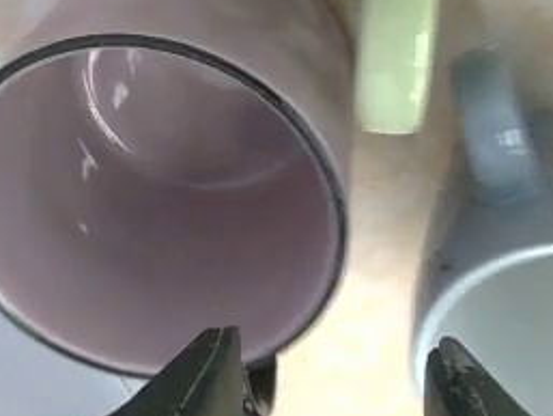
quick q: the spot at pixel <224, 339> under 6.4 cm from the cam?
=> no
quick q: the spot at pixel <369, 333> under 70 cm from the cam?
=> yes
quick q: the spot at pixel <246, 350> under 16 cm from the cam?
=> no
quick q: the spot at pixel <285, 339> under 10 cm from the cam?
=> no
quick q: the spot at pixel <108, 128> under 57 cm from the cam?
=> yes
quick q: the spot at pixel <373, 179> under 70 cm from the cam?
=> yes
